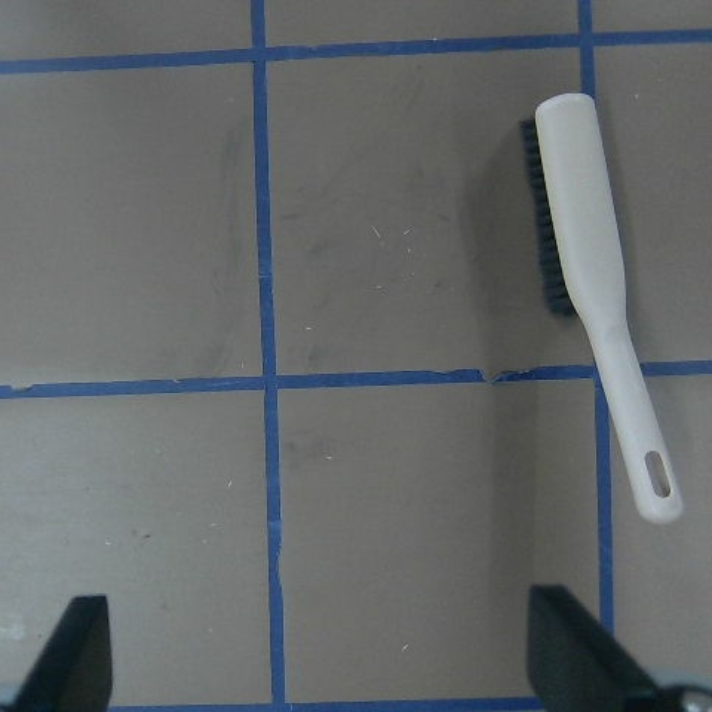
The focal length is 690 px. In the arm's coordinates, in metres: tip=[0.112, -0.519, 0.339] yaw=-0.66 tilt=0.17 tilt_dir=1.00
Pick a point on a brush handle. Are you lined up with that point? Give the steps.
Brush handle: at (650, 470)
Going straight down, the gripper lands at: (292, 468)
Offset right in the picture ~ 0.213 m
Offset up in the picture ~ 0.002 m
Picture right, in the arm's axes = (cos(yaw), sin(yaw)) = (cos(-0.66), sin(-0.66)) = (0.790, -0.613)
Picture up, in the arm's axes = (-sin(yaw), cos(yaw)) = (0.613, 0.790)
Move = offset right * picture right + offset up * picture up = 0.213 * (0.790, -0.613) + 0.002 * (0.613, 0.790) = (0.169, -0.129) m
Target = tip + move = (0.112, -0.519) + (0.169, -0.129) = (0.281, -0.648) m
Length of the move = sqrt(0.169**2 + (-0.129)**2) = 0.213 m
Lined up (within 0.02 m)? 0.213 >= 0.02, so no
